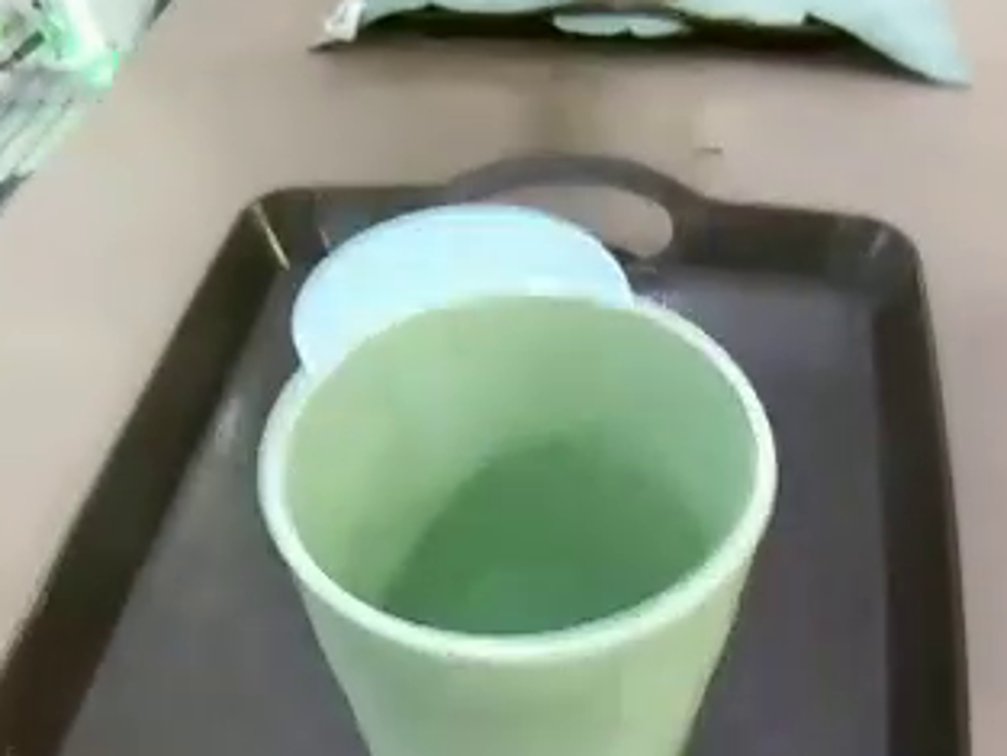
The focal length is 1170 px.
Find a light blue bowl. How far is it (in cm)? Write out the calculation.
Position in the image: (442, 255)
Edges: (296, 308), (598, 241)
Size in the image = sqrt((598 - 296)^2 + (308 - 241)^2) = 309 px
Physical size ≈ 10.9 cm
Depth = focal length * physical size / size in the image = 1170 * 10.9 / 309 = 41.3 cm
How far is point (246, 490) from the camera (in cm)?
42.2
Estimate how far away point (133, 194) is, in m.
0.576
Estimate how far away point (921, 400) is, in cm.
37.7
